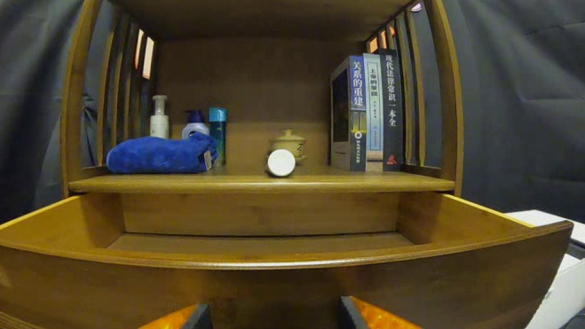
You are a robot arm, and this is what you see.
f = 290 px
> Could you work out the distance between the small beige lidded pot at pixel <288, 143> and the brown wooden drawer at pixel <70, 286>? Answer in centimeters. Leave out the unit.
53.3
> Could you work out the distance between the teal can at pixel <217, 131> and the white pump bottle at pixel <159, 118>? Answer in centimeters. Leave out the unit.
14.7
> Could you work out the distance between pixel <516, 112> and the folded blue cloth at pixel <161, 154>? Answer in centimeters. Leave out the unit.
157.6
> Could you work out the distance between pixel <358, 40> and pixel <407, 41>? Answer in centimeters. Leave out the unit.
23.3
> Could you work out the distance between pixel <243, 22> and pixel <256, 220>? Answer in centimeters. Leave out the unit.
51.0
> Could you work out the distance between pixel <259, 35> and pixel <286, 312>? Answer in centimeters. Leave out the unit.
72.1
